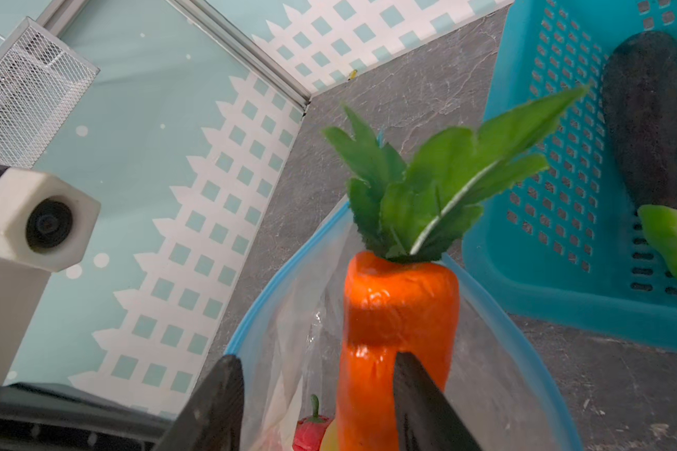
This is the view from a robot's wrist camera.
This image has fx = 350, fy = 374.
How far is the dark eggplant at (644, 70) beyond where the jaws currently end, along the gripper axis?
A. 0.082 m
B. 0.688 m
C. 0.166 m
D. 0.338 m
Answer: C.
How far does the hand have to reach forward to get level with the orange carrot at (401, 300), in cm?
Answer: 0.5 cm
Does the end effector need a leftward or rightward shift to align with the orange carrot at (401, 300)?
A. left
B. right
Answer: B.
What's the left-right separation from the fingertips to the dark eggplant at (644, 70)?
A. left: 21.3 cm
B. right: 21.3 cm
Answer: B.
